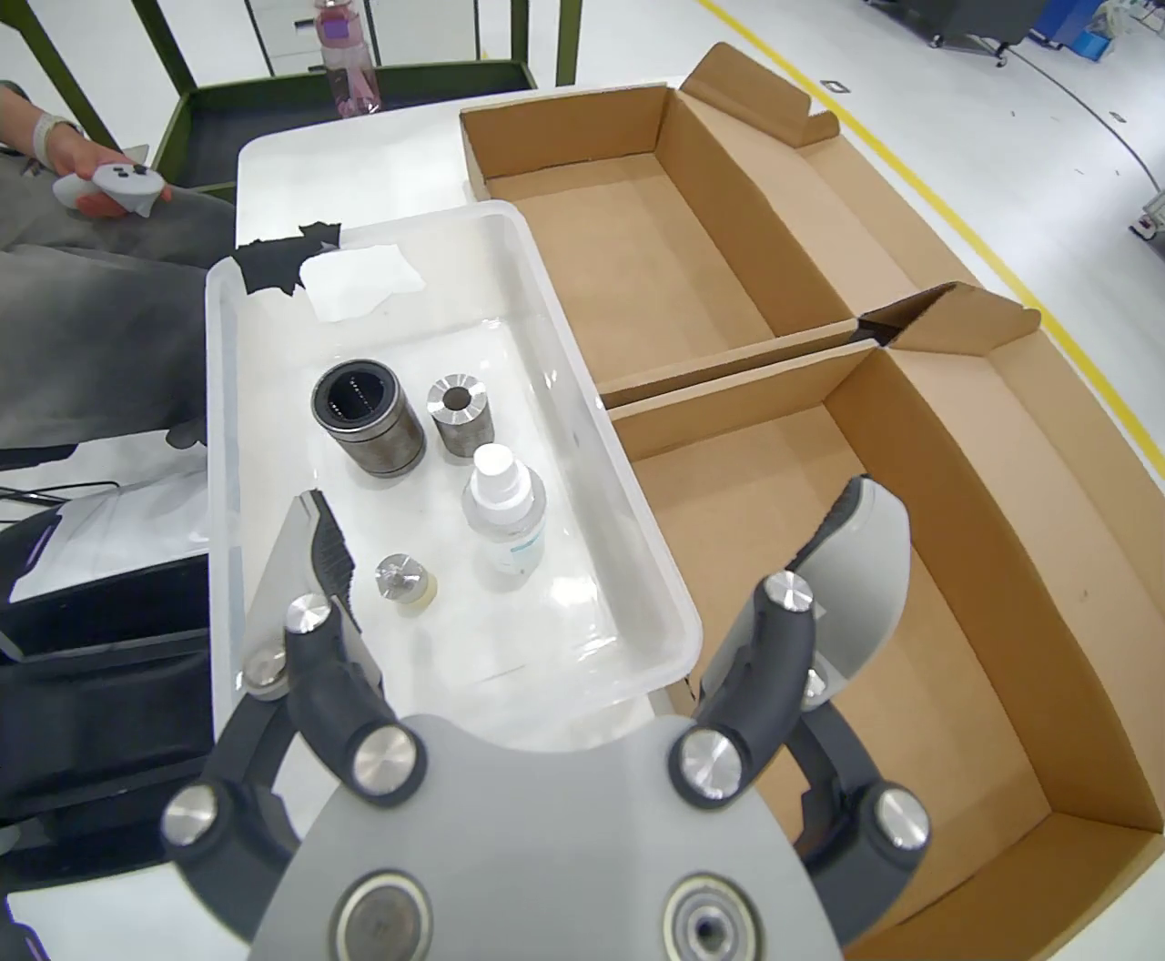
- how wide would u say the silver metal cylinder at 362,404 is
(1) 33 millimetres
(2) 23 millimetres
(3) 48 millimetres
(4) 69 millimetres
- (3)
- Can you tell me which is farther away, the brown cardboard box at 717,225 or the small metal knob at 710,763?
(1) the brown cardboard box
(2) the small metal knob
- (1)
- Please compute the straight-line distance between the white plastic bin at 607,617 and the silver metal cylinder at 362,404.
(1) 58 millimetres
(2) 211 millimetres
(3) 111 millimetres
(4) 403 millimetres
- (2)
